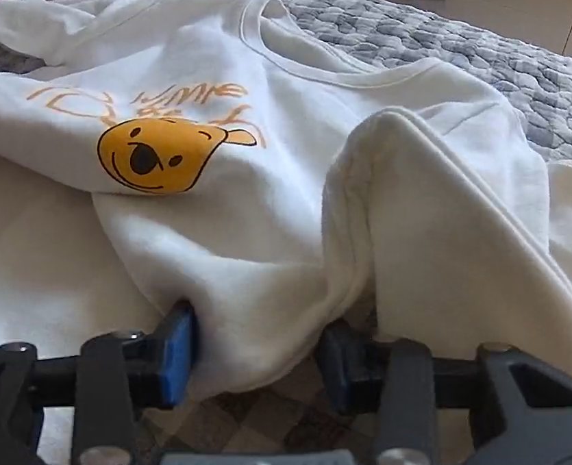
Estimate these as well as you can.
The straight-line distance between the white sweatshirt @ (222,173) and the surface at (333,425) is 89 millimeters.
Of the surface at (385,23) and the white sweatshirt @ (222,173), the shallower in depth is the white sweatshirt @ (222,173).
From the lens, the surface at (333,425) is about 157 millimeters away.
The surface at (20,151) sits 184 millimeters from the camera.
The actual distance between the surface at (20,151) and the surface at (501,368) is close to 186 millimeters.
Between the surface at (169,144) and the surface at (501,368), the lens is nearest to the surface at (501,368).
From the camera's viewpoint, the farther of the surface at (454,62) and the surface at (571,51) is the surface at (571,51).
